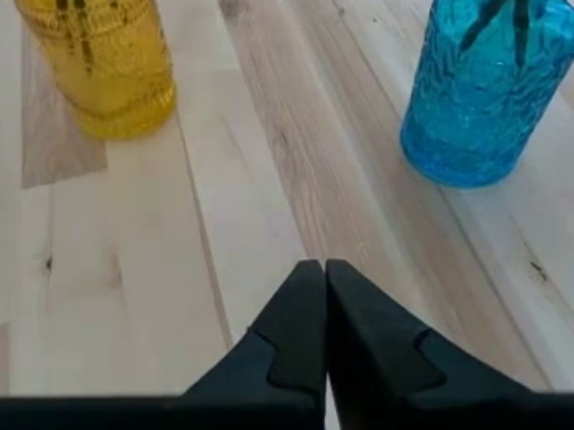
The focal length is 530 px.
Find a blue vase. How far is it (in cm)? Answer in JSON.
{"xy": [504, 30], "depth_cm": 21.2}
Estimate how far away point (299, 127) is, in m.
0.301
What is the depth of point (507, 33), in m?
0.212
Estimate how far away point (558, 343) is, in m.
0.227
